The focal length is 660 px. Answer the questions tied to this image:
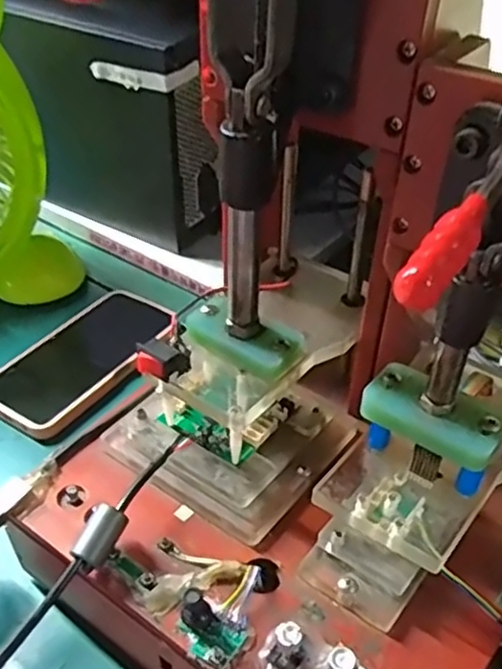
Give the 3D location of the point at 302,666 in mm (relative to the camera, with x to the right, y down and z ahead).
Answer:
(23, 147, 274)

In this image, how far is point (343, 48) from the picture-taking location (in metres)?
0.278

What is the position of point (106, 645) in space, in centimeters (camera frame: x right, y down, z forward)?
(-8.6, 18.6, 36.8)

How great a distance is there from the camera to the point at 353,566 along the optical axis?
1.009ft

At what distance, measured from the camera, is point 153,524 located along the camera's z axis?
1.108 ft

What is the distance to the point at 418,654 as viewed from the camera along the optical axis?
281 mm

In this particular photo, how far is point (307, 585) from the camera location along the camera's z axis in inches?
12.24

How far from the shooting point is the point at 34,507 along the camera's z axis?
342 millimetres

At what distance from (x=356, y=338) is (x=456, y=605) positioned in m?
0.148

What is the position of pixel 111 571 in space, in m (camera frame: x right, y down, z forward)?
(-0.069, 0.119, 0.311)

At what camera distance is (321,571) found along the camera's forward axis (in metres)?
0.312

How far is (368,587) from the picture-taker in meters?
0.299

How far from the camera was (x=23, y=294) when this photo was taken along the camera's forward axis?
63.7 cm
